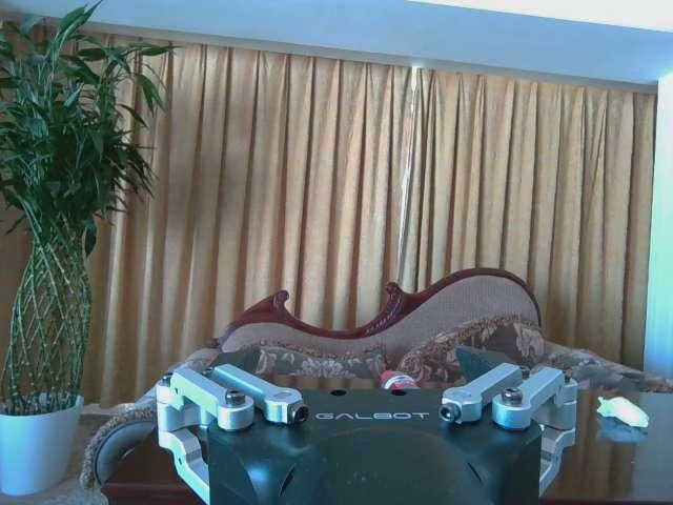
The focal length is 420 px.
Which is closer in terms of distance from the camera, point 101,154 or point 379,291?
point 101,154

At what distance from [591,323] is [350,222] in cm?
181.2

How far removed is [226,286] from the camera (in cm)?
261.7

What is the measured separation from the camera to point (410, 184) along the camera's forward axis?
2686mm

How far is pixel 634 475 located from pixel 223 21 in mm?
2568

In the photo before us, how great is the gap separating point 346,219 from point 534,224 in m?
1.298

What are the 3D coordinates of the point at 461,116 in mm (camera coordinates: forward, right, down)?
(2757, 822, -946)

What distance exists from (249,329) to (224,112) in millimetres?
1421

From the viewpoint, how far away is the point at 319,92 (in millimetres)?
2644

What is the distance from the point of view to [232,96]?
259.4 cm

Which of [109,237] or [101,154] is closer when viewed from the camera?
[101,154]

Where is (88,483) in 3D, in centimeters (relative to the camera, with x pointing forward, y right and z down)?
(110.3, -67.0, 60.7)

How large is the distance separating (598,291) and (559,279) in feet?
0.996

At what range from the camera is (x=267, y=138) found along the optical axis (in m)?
2.618

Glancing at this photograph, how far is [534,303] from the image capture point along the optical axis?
2.192 m

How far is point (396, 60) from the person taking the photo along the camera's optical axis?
2.640 meters

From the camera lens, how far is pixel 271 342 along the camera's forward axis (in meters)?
1.864

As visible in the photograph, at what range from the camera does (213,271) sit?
2615mm

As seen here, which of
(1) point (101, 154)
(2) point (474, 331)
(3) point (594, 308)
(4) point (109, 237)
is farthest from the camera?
(3) point (594, 308)

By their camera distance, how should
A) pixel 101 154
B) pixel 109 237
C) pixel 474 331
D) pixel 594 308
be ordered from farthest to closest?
pixel 594 308 > pixel 109 237 > pixel 474 331 > pixel 101 154

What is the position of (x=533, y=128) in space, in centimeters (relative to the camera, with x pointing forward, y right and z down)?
(279.0, 132.6, -87.4)

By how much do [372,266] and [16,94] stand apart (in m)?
1.970

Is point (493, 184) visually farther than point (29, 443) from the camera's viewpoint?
Yes
